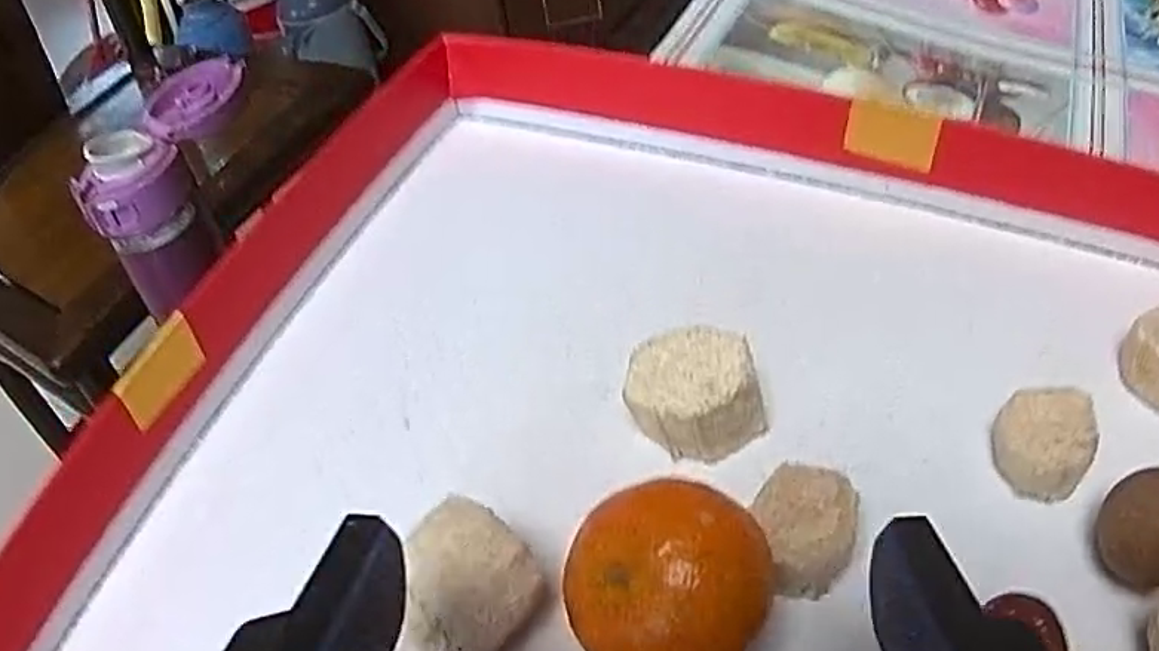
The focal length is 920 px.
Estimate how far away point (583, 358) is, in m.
0.202
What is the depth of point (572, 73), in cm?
24.8
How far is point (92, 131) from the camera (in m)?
0.825
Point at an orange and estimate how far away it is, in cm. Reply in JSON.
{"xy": [668, 580], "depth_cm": 13.2}
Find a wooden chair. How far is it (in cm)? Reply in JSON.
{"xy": [54, 240], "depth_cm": 69.5}
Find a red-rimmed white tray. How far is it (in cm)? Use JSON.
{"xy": [641, 80], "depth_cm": 24.2}
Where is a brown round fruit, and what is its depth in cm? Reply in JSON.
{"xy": [1147, 527], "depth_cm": 14.5}
